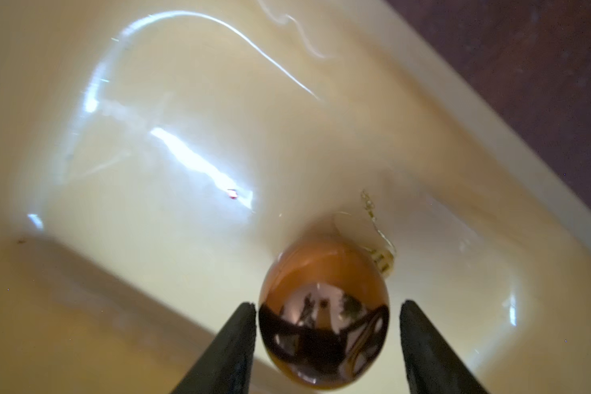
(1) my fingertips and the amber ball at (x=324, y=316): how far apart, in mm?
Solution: Looks like 14 mm.
